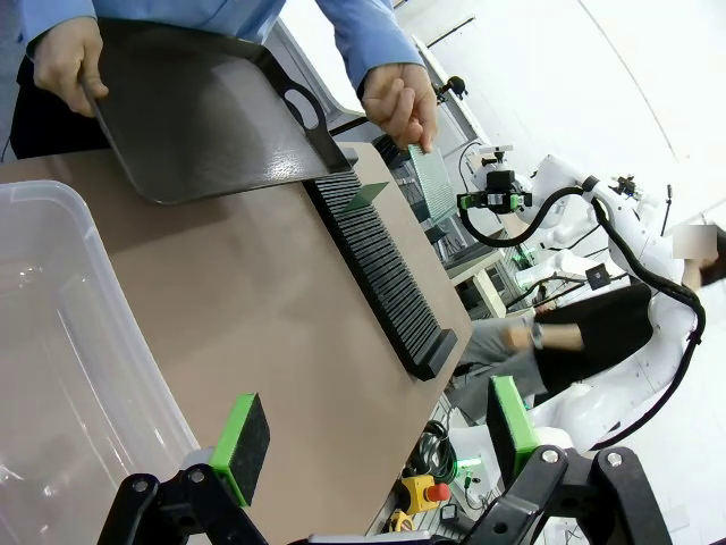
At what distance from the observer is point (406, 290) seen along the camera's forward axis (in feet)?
2.790

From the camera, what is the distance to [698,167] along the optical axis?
2.576 meters

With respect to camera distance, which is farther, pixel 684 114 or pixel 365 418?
pixel 684 114

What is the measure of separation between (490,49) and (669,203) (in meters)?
2.043

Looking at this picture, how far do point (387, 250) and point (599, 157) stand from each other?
118.68 inches

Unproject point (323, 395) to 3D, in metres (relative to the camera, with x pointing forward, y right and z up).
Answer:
(0.551, -0.054, -0.161)

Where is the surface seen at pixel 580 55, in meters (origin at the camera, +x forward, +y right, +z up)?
(2.754, 1.824, 1.873)

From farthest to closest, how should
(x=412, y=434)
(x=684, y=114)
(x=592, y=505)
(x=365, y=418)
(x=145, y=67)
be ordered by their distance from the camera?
(x=684, y=114) > (x=412, y=434) > (x=365, y=418) > (x=145, y=67) > (x=592, y=505)

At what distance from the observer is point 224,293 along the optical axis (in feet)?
1.604

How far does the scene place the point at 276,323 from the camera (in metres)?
0.540

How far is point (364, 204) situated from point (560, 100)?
2.981 meters

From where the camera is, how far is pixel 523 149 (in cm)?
320.0

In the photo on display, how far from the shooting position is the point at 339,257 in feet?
2.405

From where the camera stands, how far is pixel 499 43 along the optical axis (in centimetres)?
298.8

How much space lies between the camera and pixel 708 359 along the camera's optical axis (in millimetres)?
2620

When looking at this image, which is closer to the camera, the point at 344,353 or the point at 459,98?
the point at 344,353

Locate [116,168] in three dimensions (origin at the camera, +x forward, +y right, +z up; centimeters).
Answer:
(42.4, -29.8, 13.3)

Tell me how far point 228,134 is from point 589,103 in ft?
11.104

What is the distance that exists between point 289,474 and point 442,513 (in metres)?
0.574

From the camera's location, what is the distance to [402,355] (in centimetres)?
74.2

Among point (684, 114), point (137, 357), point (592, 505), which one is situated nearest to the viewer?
point (592, 505)

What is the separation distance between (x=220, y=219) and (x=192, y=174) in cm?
12.6

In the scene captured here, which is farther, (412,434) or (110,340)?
(412,434)
